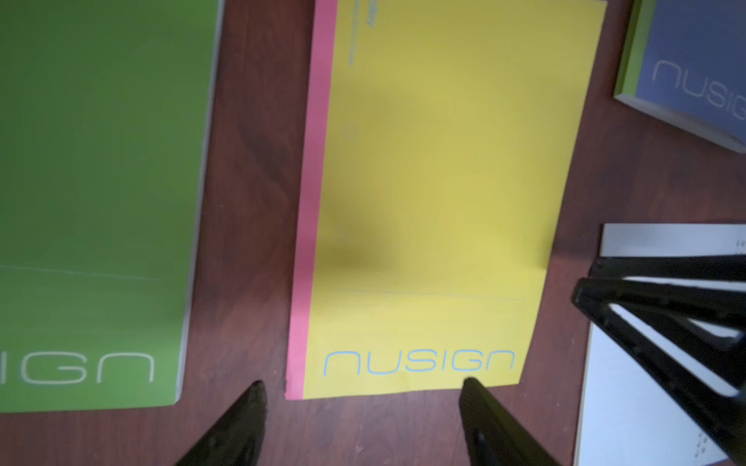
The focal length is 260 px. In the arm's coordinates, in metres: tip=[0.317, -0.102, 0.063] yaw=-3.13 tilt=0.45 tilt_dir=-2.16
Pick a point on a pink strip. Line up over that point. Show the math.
Pink strip: at (325, 16)
Spot straight below the gripper: (345, 324)
Offset right in the picture ~ -0.009 m
Offset up in the picture ~ 0.142 m
Picture right, in the arm's axes = (cos(yaw), sin(yaw)) = (cos(-3.13), sin(-3.13)) = (-1.000, -0.012)
Picture up, in the arm's axes = (-sin(yaw), cos(yaw)) = (0.012, -1.000)
Move = offset right * picture right + offset up * picture up = -0.009 * (-1.000, -0.012) + 0.142 * (0.012, -1.000) = (0.011, -0.142) m
Target = tip + move = (0.317, -0.102) + (0.011, -0.142) = (0.328, -0.244) m
Distance to move = sqrt(0.011**2 + (-0.142)**2) = 0.142 m
Lined up to begin with (within 0.02 m)? 0.142 >= 0.02, so no
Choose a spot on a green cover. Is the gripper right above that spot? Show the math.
Green cover: at (107, 73)
Spot straight below the gripper: (345, 324)
Offset right in the picture ~ -0.097 m
Offset up in the picture ~ 0.110 m
Picture right, in the arm's axes = (cos(yaw), sin(yaw)) = (cos(-3.13), sin(-3.13)) = (-1.000, -0.012)
Picture up, in the arm's axes = (-sin(yaw), cos(yaw)) = (0.012, -1.000)
Move = offset right * picture right + offset up * picture up = -0.097 * (-1.000, -0.012) + 0.110 * (0.012, -1.000) = (0.098, -0.109) m
Target = tip + move = (0.317, -0.102) + (0.098, -0.109) = (0.415, -0.211) m
Distance to move = sqrt(0.098**2 + (-0.109)**2) = 0.147 m
Lined up (within 0.02 m)? 0.147 >= 0.02, so no
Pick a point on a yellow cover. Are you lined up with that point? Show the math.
Yellow cover: at (439, 152)
Spot straight below the gripper: (345, 324)
Offset right in the picture ~ 0.053 m
Offset up in the picture ~ 0.088 m
Picture right, in the arm's axes = (cos(yaw), sin(yaw)) = (cos(-3.13), sin(-3.13)) = (-1.000, -0.012)
Picture up, in the arm's axes = (-sin(yaw), cos(yaw)) = (0.012, -1.000)
Move = offset right * picture right + offset up * picture up = 0.053 * (-1.000, -0.012) + 0.088 * (0.012, -1.000) = (-0.052, -0.089) m
Target = tip + move = (0.317, -0.102) + (-0.052, -0.089) = (0.265, -0.191) m
Distance to move = sqrt((-0.052)**2 + (-0.089)**2) = 0.103 m
Lined up (within 0.02 m)? 0.103 >= 0.02, so no
